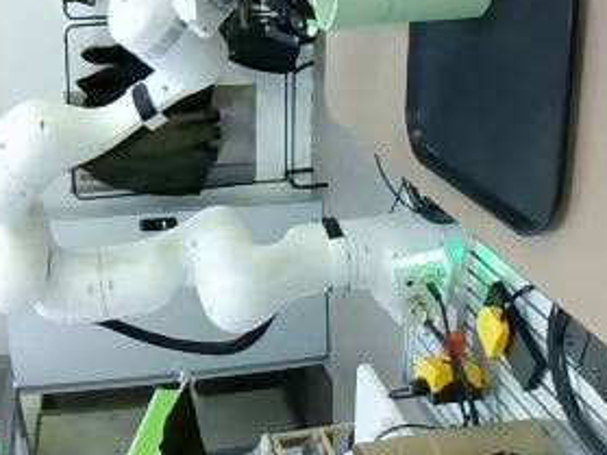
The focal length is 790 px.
> depth from camera for pixel (499, 292)
I need it in m. Digits only.
1.05
> How far off is pixel (75, 395) from pixel (307, 103) (m)? Digits only.
2.73
> depth check: pixel (229, 416) vs pixel (357, 340), which is farther
pixel (229, 416)
> What's the straight distance from pixel (96, 429) over to pixel (499, 292) (m)? Digits only.
4.93
> Which object has the greater depth, pixel (307, 103) or pixel (96, 429)?
pixel (96, 429)
> Distance of pixel (75, 395) from the lens (m)? Digits only.
5.45
> Give me the direct distance from pixel (229, 416) to pixel (14, 395). I need it in m. Digits only.
1.48
